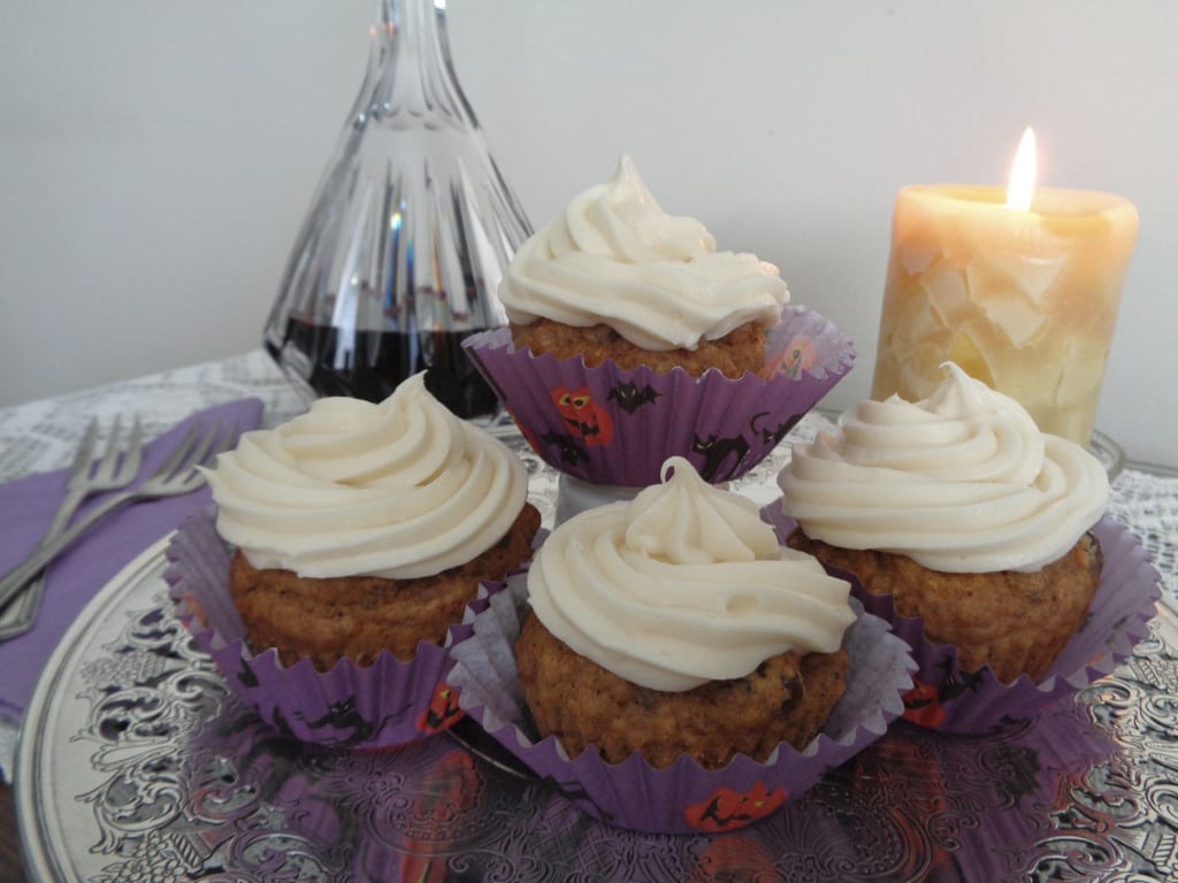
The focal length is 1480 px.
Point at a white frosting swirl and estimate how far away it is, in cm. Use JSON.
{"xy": [947, 483], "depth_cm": 32.3}
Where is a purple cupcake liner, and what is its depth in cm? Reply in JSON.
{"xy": [683, 778], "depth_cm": 28.4}
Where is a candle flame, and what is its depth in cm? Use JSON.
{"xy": [1023, 175], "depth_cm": 39.1}
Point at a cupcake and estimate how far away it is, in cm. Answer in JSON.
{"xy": [678, 663], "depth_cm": 28.4}
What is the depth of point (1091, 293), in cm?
38.3
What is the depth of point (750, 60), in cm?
49.7
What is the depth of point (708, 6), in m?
0.499
